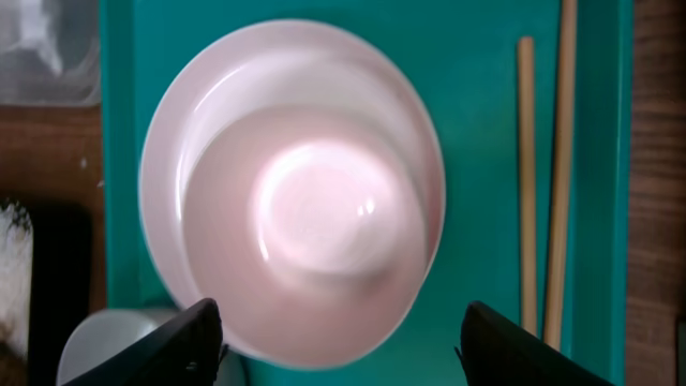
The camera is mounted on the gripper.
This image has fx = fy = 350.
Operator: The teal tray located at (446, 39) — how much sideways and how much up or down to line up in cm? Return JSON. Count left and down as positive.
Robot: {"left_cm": -5.5, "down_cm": -6.8}
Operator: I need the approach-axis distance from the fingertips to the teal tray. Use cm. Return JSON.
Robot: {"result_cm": 12.7}
